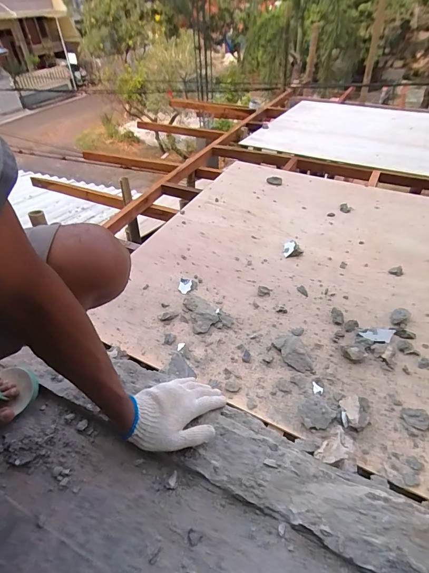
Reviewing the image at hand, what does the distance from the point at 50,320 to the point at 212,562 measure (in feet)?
1.28

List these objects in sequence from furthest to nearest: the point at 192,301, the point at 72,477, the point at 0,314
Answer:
the point at 192,301 → the point at 72,477 → the point at 0,314

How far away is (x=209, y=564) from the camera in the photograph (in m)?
0.44

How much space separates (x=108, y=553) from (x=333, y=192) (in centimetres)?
134.1

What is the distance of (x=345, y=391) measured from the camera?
0.75 meters

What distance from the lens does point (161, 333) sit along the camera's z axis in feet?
2.96

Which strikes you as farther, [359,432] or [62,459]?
[359,432]

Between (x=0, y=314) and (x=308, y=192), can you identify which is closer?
(x=0, y=314)

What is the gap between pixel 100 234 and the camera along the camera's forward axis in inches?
17.65

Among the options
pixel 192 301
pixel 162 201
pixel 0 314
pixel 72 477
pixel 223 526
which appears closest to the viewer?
pixel 0 314

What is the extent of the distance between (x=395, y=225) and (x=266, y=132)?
3.428ft

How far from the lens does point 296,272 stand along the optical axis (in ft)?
3.43

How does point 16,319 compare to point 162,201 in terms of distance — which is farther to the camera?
point 162,201

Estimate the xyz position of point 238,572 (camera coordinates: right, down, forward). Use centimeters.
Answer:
(3.2, 37.9, 43.6)

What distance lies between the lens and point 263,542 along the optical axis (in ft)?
1.51

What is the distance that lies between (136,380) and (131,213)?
94.7 centimetres

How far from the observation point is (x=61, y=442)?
1.884 feet

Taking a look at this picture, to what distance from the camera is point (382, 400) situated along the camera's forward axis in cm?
72.5

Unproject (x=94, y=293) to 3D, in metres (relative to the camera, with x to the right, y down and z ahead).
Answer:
(-0.163, 0.010, 0.447)

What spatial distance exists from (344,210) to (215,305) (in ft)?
2.21

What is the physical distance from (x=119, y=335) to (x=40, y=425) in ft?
1.08

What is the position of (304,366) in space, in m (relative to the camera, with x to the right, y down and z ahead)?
(0.218, 0.194, 0.795)

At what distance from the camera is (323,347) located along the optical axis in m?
0.84
